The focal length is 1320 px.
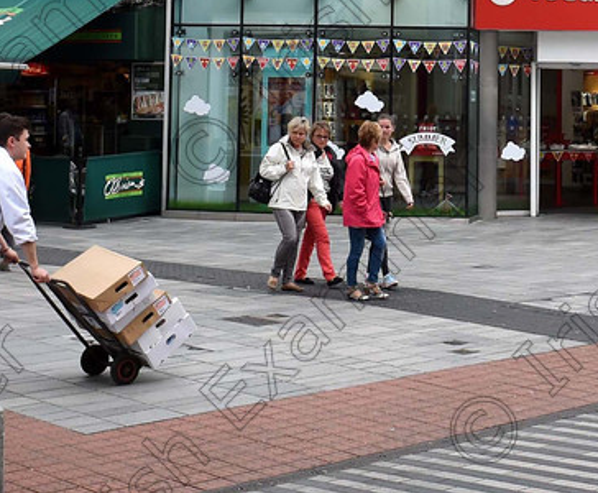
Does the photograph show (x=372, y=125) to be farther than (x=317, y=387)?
Yes

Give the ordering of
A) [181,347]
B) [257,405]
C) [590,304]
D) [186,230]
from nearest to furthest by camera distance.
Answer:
[257,405]
[181,347]
[590,304]
[186,230]

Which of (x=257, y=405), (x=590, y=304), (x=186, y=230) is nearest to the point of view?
(x=257, y=405)

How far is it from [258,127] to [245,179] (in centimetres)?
97

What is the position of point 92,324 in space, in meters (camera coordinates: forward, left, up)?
(9.68, 1.45, -0.55)

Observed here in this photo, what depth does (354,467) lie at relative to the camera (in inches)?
300

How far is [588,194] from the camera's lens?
23791 millimetres

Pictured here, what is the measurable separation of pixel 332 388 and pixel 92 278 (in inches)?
74.6

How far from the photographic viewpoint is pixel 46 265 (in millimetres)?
16587

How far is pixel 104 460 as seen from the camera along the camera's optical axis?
772 cm

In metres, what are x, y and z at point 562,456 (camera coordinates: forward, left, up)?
(7.75, -1.55, -1.23)

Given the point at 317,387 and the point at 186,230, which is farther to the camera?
the point at 186,230

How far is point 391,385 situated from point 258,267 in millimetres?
7397

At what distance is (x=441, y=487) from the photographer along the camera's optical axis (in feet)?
23.3

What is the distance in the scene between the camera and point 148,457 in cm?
780

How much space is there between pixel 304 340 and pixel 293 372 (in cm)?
137

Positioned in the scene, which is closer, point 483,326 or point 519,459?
point 519,459

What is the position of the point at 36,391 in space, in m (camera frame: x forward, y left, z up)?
(9.61, 1.81, -1.01)

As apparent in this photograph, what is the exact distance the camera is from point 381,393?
9588 millimetres

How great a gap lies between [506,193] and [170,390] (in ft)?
48.2

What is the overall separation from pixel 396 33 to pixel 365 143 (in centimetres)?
941

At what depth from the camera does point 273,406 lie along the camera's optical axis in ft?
30.0

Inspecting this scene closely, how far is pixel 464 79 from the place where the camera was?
75.3 feet
